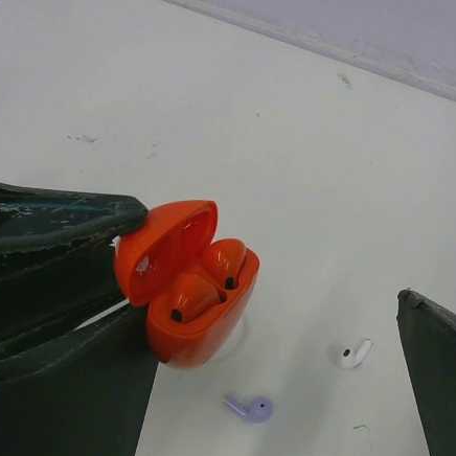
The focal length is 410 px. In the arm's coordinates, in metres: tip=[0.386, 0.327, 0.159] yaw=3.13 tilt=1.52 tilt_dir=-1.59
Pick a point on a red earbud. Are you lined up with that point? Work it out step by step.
Red earbud: at (222, 260)
Spot straight below the gripper: (264, 405)
Error right in the picture: about -0.020 m
Error up in the picture: about 0.000 m
Picture right, in the arm's axes = (cos(yaw), sin(yaw)) = (cos(3.13), sin(3.13)) = (-1.000, 0.012)
Picture up, in the arm's axes = (-sin(yaw), cos(yaw)) = (-0.012, -1.000)
Move = error right * picture right + error up * picture up = -0.020 * (-1.000, 0.012) + 0.000 * (-0.012, -1.000) = (0.020, 0.000) m
New position = tip + move = (0.386, 0.327) + (0.020, 0.000) = (0.406, 0.327) m
Length of the move = sqrt(0.020^2 + 0.000^2) = 0.02000 m
Lined up (within 0.02 m)? 0.02000 >= 0.02, so no
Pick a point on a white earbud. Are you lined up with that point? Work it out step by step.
White earbud: at (350, 358)
Spot straight below the gripper: (264, 405)
Error right in the picture: about 0.059 m
Error up in the picture: about 0.033 m
Picture right, in the arm's axes = (cos(yaw), sin(yaw)) = (cos(3.13), sin(3.13)) = (-1.000, 0.012)
Picture up, in the arm's axes = (-sin(yaw), cos(yaw)) = (-0.012, -1.000)
Move = error right * picture right + error up * picture up = 0.059 * (-1.000, 0.012) + 0.033 * (-0.012, -1.000) = (-0.059, -0.032) m
New position = tip + move = (0.386, 0.327) + (-0.059, -0.032) = (0.327, 0.295) m
Length of the move = sqrt((-0.059)^2 + (-0.032)^2) = 0.067 m
Lined up (within 0.02 m)? 0.067 >= 0.02, so no
